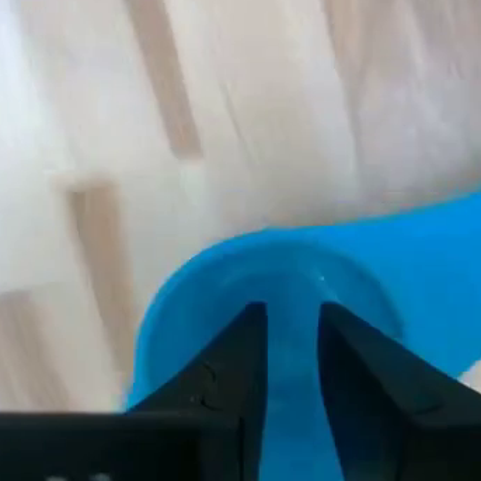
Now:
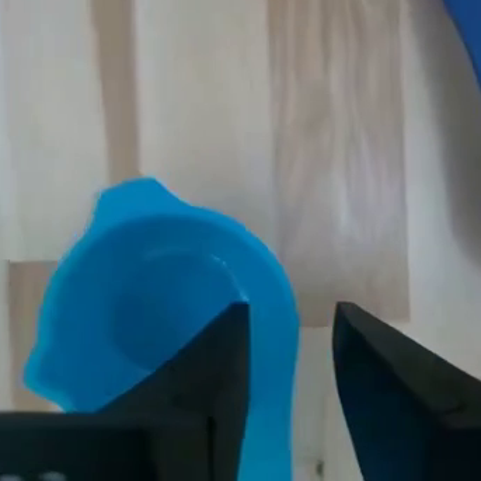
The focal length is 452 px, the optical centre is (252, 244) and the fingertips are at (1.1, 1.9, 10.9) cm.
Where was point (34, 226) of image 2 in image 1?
[86, 152]
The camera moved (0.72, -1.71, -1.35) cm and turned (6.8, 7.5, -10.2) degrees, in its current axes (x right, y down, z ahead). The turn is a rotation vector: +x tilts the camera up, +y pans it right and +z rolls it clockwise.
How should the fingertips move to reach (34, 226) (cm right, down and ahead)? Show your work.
Same point in image 1: (86, 152)
Lens distortion: small
Without the rotation = (86, 152) rotated by (-6.8, -7.5, 10.2) degrees = (35, 169)
Shift in y = 169 − 226 = -57 px
Pixels from centre = 169 − 244 = -75 px
Depth = (focal length × move down − pixels from centre × move ahead) / shift = (452 × (-1.71) − (-75) × (-1.35)) / (-57) = (-772.92 − 101.25) / (-57) = -874.17 / (-57) = 15.3 cm
Right of the camera = (x − centre x) × depth / focal length = (34 − 252) × 15.3 / 452 = -7.4 cm
Down from the camera = (y − centre y) × depth / focal length = (226 − 244) × 15.3 / 452 = -0.6 cm
From the fingertips = (right, down, depth) − fingertips = (-7.4, -0.6, 15.3) − (1.1, 1.9, 10.9) = (-8.5, -2.5, 4.4) cm
Between the fingers? no
